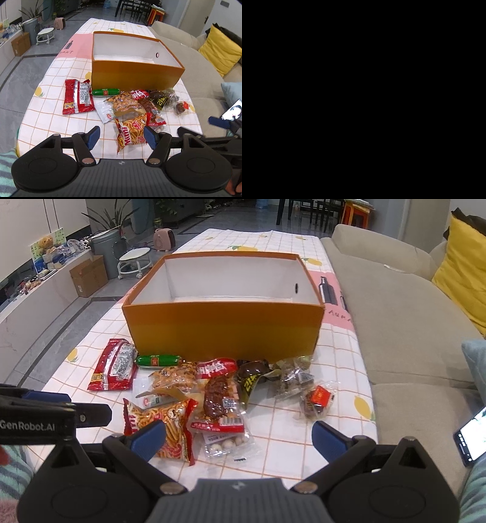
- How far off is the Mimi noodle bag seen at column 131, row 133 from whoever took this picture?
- 22.5 cm
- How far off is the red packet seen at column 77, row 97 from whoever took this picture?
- 28.7 cm
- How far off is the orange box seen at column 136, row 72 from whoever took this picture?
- 30.0 cm
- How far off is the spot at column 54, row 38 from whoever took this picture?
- 129.1 cm
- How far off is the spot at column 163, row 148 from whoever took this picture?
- 7.3 cm
